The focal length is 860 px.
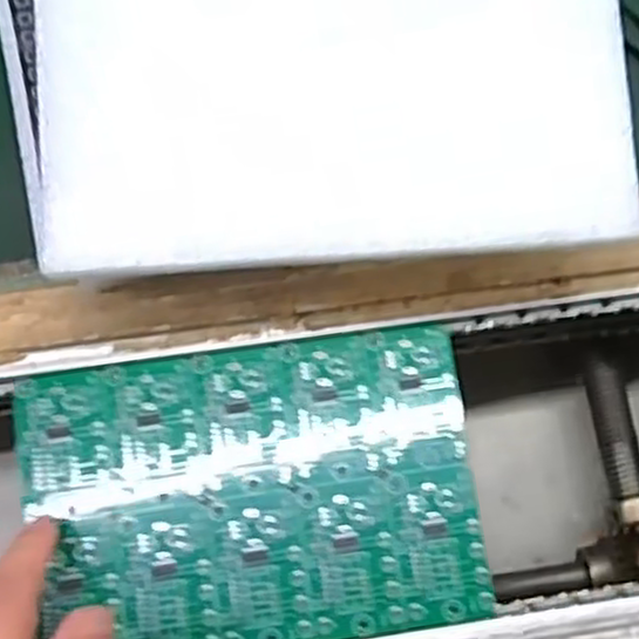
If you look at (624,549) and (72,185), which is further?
(624,549)

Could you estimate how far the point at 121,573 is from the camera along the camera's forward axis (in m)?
0.342

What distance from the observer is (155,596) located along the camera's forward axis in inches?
13.32

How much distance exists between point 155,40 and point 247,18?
35 millimetres

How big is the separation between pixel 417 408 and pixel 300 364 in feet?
0.175

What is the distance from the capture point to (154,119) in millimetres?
322

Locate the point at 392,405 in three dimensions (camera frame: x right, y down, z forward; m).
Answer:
(0.031, 0.036, 0.358)

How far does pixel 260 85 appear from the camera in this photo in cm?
32.9

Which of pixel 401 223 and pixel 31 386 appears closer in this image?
pixel 401 223

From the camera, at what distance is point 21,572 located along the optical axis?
1.007ft

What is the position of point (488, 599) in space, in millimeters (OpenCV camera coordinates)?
(68, 113, 332)

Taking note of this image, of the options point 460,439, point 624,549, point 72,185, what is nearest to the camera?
point 72,185

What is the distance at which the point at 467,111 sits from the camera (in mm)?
330

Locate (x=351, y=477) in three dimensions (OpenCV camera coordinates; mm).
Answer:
(13, 66, 350)

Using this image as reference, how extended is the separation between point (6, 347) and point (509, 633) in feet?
0.774

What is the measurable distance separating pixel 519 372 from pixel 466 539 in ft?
0.461

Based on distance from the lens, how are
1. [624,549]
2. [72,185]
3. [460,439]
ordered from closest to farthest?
[72,185], [460,439], [624,549]

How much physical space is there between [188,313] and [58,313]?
53 mm

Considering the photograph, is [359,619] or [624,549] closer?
[359,619]

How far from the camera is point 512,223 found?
0.319 metres

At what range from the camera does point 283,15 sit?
0.338m

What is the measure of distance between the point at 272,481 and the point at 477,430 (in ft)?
0.483

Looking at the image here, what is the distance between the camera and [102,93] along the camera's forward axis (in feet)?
1.061
